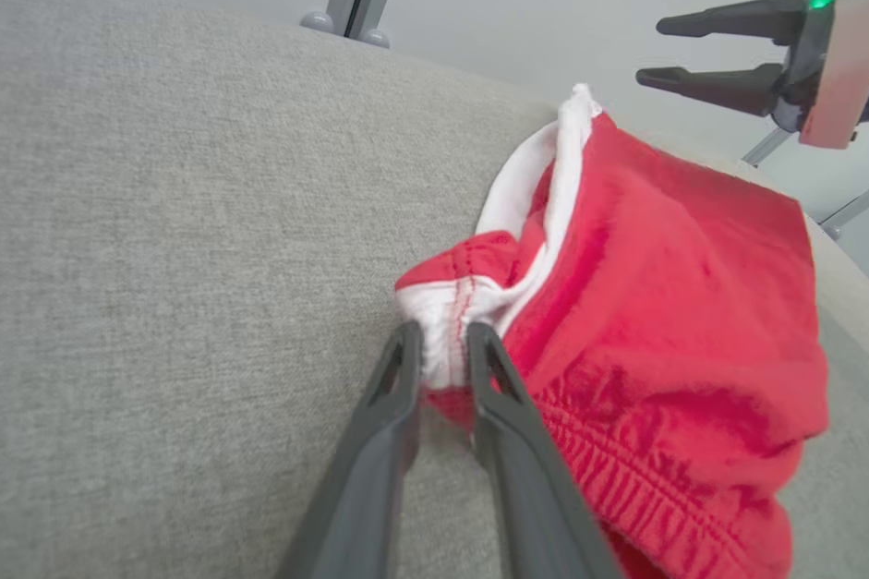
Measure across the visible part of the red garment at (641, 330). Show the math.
Real size ~ 14.6 cm
Endpoints: (491, 189), (793, 473)
Size in pixels = sqrt((793 - 491)**2 + (473 - 189)**2) = 415 px
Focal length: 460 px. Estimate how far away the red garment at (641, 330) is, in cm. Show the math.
Depth = focal length * real size / size in pixels = 460 * 14.6 / 415 = 16.2 cm
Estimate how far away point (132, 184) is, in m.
0.124
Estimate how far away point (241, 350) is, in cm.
11.1
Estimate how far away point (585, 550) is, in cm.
5.7
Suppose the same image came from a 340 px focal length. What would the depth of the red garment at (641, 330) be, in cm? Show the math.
Depth = focal length * real size / size in pixels = 340 * 14.6 / 415 = 12.0 cm
